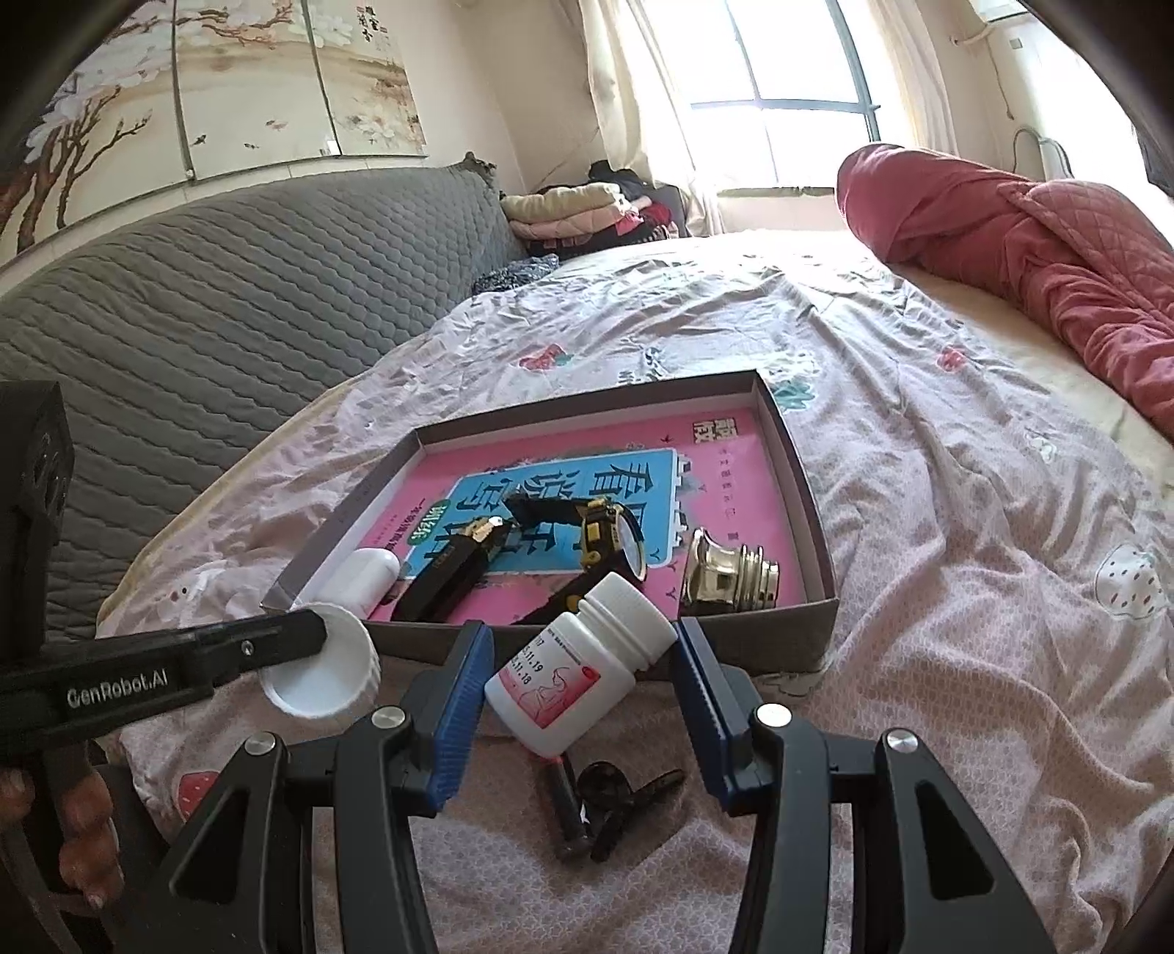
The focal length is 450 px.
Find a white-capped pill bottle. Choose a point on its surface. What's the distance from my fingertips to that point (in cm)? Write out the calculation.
Where the fingertips would meet: at (586, 637), depth ≈ 12.9 cm
White-capped pill bottle: at (569, 677), depth ≈ 10.0 cm
Ahead = object depth - fingertip depth = 10.0 - 12.9 = -2.9 cm
Right of the fingertips ≈ -0.4 cm
Down from the fingertips ≈ 0.2 cm
Total distance = √(ahead² + right² + down²) = √((-2.9)² + (-0.4)² + 0.2²) = 2.9 cm
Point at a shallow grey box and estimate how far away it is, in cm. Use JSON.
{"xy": [789, 637], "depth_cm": 14.1}
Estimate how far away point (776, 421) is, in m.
0.250
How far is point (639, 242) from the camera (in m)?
1.674
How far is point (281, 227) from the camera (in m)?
0.675
